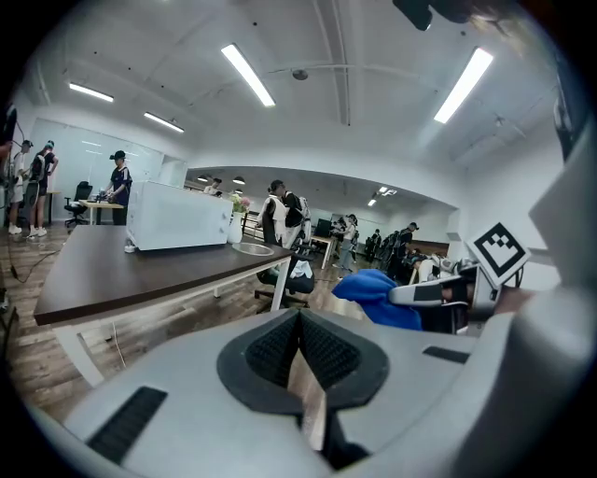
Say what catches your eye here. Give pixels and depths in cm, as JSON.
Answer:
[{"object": "plate", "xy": [252, 248], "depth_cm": 86.0}, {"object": "cloth", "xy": [373, 289], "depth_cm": 18.4}, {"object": "microwave", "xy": [177, 217], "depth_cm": 46.9}]

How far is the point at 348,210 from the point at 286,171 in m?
2.721

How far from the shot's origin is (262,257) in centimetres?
76.3

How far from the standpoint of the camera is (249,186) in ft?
15.856

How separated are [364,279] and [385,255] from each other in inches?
193.35

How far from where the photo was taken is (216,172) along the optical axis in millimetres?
4424

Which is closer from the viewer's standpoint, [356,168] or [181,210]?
[181,210]

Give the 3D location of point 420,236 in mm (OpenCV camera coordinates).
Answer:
(4151, -53, 3912)

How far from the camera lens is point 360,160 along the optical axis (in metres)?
2.697

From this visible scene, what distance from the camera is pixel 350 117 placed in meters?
2.458

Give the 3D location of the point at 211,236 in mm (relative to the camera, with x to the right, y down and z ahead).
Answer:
(-452, -8, 665)

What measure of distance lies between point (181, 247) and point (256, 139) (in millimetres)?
3957

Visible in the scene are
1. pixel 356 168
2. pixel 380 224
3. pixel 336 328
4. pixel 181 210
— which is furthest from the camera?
pixel 380 224

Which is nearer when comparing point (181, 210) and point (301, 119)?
point (181, 210)

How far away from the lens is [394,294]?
17.0 cm

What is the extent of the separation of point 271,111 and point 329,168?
2246 millimetres

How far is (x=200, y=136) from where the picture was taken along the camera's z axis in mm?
3809

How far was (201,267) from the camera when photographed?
1.452ft
